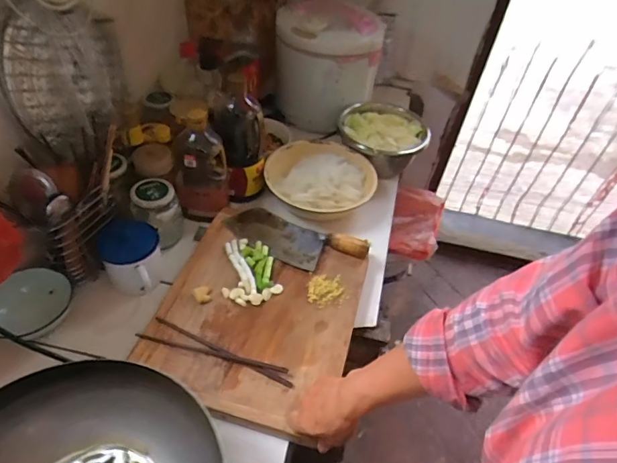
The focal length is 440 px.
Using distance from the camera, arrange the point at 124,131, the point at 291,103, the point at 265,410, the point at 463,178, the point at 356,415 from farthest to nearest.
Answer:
the point at 463,178 → the point at 291,103 → the point at 124,131 → the point at 265,410 → the point at 356,415

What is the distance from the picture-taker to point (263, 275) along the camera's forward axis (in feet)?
2.54

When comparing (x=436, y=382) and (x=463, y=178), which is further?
(x=463, y=178)

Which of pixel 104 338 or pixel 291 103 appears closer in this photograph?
pixel 104 338

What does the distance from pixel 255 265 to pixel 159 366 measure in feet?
0.77

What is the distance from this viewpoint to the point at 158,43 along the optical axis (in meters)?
1.09

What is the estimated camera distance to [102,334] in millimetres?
701

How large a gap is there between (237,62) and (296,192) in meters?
0.40

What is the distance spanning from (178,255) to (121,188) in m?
0.18

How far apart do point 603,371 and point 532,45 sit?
160.9 cm

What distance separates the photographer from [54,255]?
734 mm

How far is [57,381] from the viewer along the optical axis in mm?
508

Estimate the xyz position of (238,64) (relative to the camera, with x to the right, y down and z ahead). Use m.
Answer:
(-0.175, -0.418, 1.090)

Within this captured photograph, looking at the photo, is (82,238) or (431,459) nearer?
(82,238)

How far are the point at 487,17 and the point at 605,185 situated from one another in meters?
1.04

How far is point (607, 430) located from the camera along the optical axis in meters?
0.23

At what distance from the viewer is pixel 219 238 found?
0.84 m

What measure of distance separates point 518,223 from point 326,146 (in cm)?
147.8

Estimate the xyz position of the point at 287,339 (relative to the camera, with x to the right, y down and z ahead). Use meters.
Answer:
(-0.033, 0.168, 0.681)

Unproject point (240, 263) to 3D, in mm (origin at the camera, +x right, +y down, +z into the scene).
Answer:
(-123, 57, 787)

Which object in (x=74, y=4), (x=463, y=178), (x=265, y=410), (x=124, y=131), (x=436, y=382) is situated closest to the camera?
(x=436, y=382)

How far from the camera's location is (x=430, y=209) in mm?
1480

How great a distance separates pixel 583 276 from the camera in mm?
292
